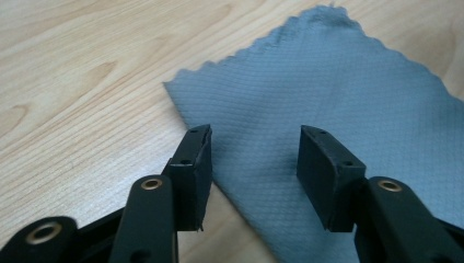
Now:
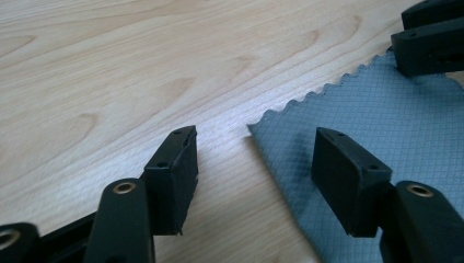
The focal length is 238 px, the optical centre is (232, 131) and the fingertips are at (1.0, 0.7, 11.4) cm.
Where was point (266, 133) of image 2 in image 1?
[179, 91]
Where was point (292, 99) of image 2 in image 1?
[207, 60]
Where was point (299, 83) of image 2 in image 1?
[214, 50]
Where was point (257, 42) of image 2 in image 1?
[175, 22]
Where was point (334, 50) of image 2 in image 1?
[246, 18]
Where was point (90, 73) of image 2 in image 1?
[22, 71]
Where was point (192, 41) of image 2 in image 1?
[115, 30]
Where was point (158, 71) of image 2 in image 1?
[84, 60]
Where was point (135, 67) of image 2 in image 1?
[63, 60]
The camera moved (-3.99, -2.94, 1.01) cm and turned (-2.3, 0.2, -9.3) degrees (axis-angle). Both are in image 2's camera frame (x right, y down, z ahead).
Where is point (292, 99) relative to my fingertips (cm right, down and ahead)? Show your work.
Same point in image 1: (207, 60)
Lens distortion: small
With the camera's turn undone = (207, 60) rotated by (2.3, -0.2, 9.3) degrees = (219, 46)
Disparity in x = 219 − 292 = -73 px
Pixels from centre = 219 − 232 = -13 px
Depth = (focal length × move right − pixels from centre × move ahead) ÷ disparity = (238 × (-3.99) − (-13) × 1.01) ÷ (-73) = (-949.62 − (-13.13)) ÷ (-73) = -936.49 ÷ (-73) = 12.8 cm
Right of the camera = (x − centre x) × depth ÷ focal length = (292 − 232) × 12.8 ÷ 238 = 3.2 cm
Down from the camera = (y − centre y) × depth ÷ focal length = (99 − 131) × 12.8 ÷ 238 = -1.7 cm
Offset = (right, down, depth) − fingertips = (3.2, -1.7, 12.8) − (1.0, 0.7, 11.4) = (2.2, -2.4, 1.4) cm
Between the fingers? no
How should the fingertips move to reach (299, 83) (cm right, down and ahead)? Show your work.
Same point in image 1: (214, 50)
Lens distortion: small
With the camera's turn undone = (214, 50) rotated by (2.3, -0.2, 9.3) degrees = (227, 37)
Disparity in x = 227 − 299 = -72 px
Pixels from centre = 227 − 232 = -5 px
Depth = (focal length × move right − pixels from centre × move ahead) ÷ disparity = (238 × (-3.99) − (-5) × 1.01) ÷ (-72) = (-949.62 − (-5.05)) ÷ (-72) = -944.57 ÷ (-72) = 13.1 cm
Right of the camera = (x − centre x) × depth ÷ focal length = (299 − 232) × 13.1 ÷ 238 = 3.7 cm
Down from the camera = (y − centre y) × depth ÷ focal length = (83 − 131) × 13.1 ÷ 238 = -2.6 cm
Offset = (right, down, depth) − fingertips = (3.7, -2.6, 13.1) − (1.0, 0.7, 11.4) = (2.7, -3.3, 1.7) cm
Between the fingers? no
